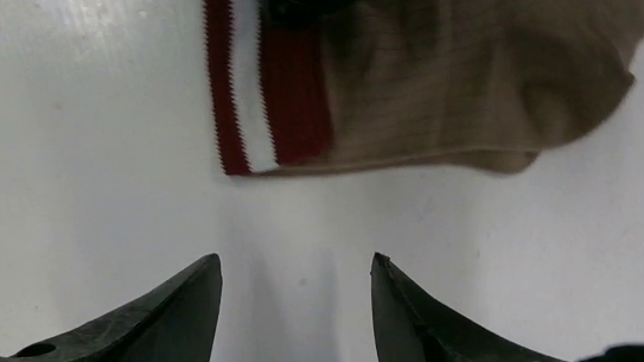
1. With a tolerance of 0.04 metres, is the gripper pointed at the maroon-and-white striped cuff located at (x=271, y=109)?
Yep
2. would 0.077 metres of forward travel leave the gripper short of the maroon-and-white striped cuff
Nope
